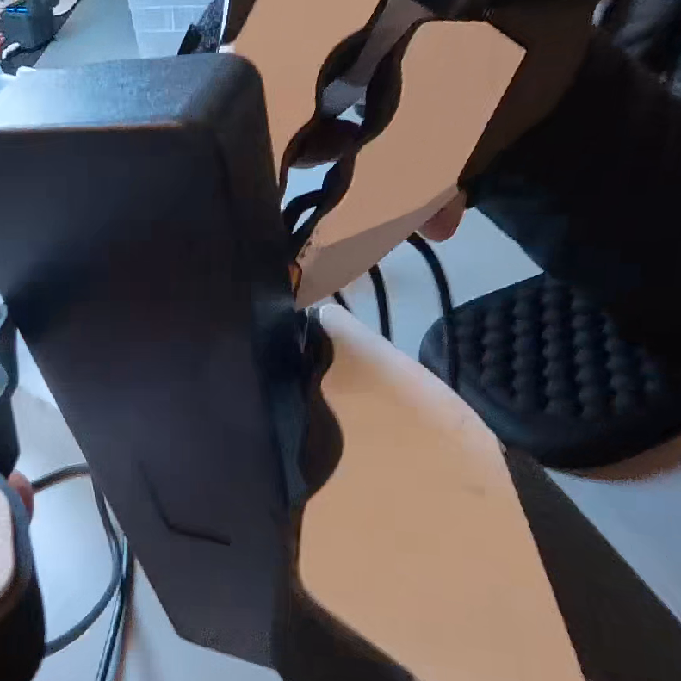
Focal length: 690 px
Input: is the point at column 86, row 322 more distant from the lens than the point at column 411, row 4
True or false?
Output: false
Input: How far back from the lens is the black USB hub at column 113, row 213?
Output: I'd say 9.7 centimeters.
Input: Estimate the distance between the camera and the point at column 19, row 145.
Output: The camera is 9.1 centimeters from the point at column 19, row 145.
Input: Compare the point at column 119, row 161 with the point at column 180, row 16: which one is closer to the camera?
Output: The point at column 119, row 161 is the nearer one.
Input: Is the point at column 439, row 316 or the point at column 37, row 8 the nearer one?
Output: The point at column 439, row 316, by the look of it.
